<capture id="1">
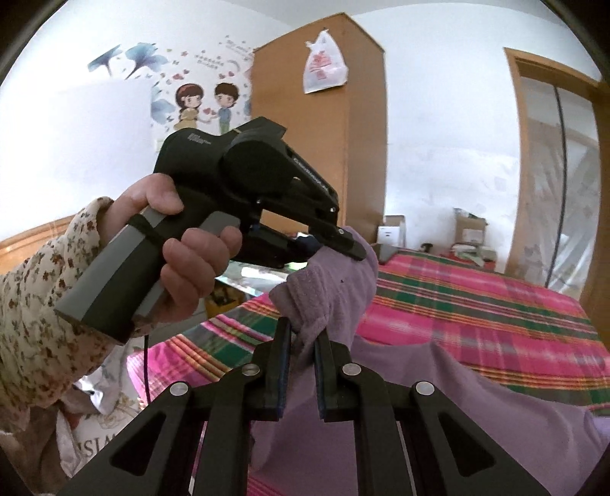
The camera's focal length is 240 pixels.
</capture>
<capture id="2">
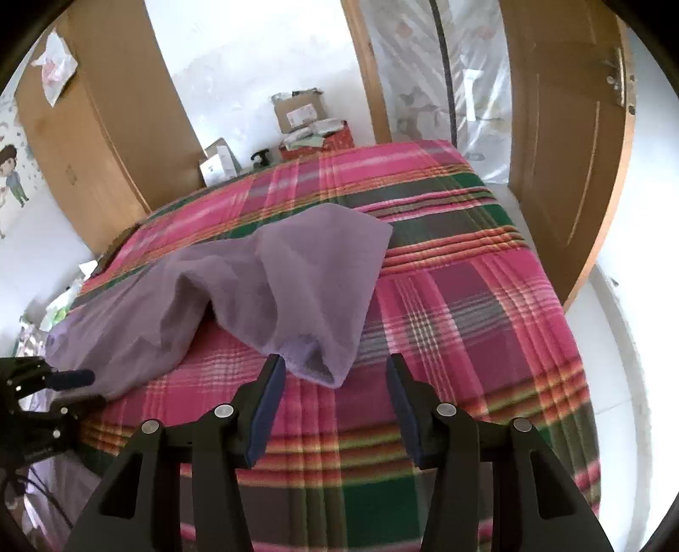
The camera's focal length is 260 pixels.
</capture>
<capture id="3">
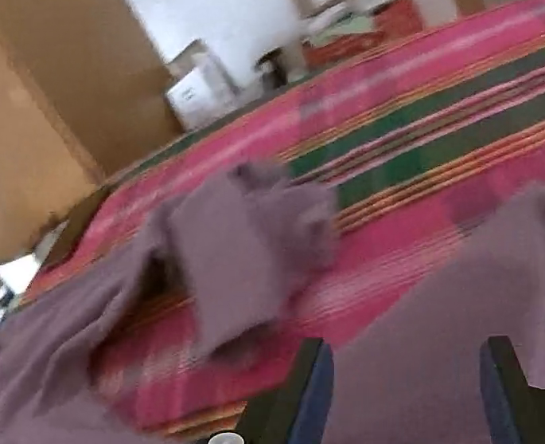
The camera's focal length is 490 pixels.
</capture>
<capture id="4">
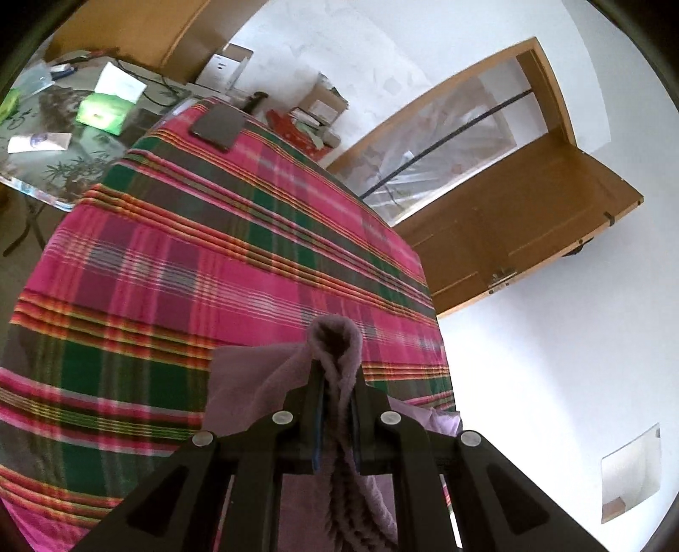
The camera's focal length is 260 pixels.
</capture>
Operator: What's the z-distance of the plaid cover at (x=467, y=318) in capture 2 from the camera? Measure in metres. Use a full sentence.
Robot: The distance from the camera to the plaid cover at (x=467, y=318) in capture 2 is 0.150 m.
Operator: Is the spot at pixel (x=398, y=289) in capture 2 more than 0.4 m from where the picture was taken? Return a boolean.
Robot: false
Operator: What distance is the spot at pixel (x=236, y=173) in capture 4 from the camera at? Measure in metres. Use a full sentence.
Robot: The image puts the spot at pixel (x=236, y=173) in capture 4 at a depth of 0.332 m.
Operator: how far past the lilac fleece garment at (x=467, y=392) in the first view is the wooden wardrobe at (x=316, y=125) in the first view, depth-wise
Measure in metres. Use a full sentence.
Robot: The wooden wardrobe at (x=316, y=125) in the first view sits deeper in the scene than the lilac fleece garment at (x=467, y=392) in the first view, by 0.970 m.
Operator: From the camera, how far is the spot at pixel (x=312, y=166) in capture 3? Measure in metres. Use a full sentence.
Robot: Relative to the camera, the spot at pixel (x=312, y=166) in capture 3 sits at a depth of 0.434 m.
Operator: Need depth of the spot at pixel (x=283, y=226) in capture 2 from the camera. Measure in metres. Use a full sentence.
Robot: The image puts the spot at pixel (x=283, y=226) in capture 2 at a depth of 0.201 m.
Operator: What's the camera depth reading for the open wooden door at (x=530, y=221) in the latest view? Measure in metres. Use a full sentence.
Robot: Relative to the camera, the open wooden door at (x=530, y=221) in the latest view sits at a depth of 1.096 m.
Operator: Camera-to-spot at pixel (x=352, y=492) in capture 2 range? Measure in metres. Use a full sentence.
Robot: The distance from the camera to the spot at pixel (x=352, y=492) in capture 2 is 0.102 m.
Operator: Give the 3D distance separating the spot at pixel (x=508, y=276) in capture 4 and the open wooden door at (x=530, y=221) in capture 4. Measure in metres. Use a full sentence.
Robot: The estimated distance from the open wooden door at (x=530, y=221) in capture 4 to the spot at pixel (x=508, y=276) in capture 4 is 0.395 m.
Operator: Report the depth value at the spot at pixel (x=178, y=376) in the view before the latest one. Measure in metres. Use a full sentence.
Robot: The spot at pixel (x=178, y=376) in the view before the latest one has a depth from the camera of 0.328 m.
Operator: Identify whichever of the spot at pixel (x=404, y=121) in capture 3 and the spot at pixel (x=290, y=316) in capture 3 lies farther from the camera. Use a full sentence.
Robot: Between the spot at pixel (x=404, y=121) in capture 3 and the spot at pixel (x=290, y=316) in capture 3, the one lying at greater depth is the spot at pixel (x=404, y=121) in capture 3.
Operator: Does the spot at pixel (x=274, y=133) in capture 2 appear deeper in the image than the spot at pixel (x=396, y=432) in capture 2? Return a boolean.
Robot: true
